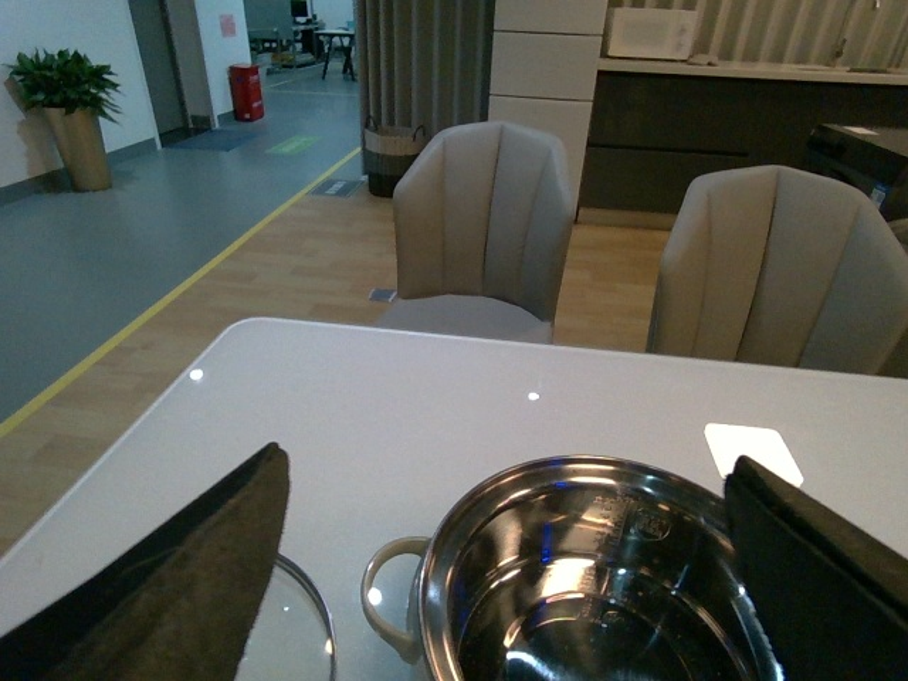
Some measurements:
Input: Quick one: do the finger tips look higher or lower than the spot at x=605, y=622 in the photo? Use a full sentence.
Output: In the photo, the finger tips appear higher than the spot at x=605, y=622.
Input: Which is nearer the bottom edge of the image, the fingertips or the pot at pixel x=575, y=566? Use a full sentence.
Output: The pot at pixel x=575, y=566 is closer to the bottom edge than the fingertips.
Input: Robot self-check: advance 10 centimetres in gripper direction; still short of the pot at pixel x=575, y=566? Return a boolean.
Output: True
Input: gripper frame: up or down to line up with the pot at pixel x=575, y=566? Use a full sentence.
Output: In the end effector's frame, pointing straight at the pot at pixel x=575, y=566 requires the gripper to move down.
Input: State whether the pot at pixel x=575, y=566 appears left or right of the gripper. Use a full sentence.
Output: To grasp the pot at pixel x=575, y=566, the jaws have to slide right.
